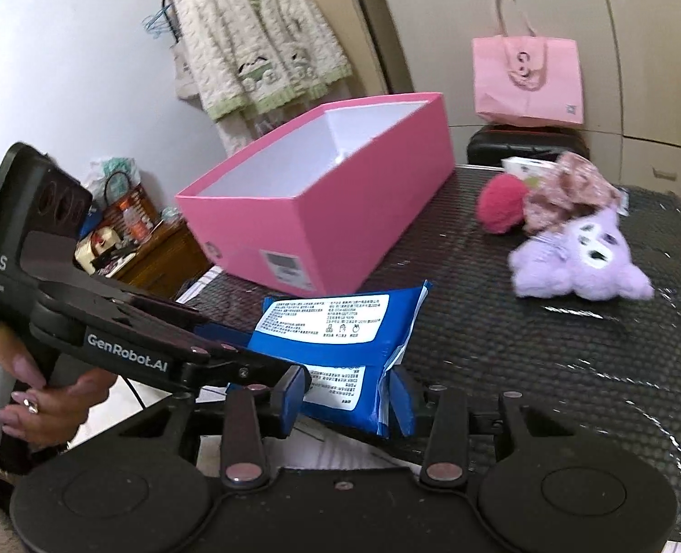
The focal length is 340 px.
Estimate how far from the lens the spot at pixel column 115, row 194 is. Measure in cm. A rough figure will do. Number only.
115
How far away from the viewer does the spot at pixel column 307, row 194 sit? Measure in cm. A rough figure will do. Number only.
23
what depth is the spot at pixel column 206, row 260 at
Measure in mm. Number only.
1282
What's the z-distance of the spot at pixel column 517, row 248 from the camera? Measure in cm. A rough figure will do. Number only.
28
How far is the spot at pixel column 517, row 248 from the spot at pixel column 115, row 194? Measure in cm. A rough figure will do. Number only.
143
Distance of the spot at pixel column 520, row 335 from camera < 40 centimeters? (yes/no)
Yes.
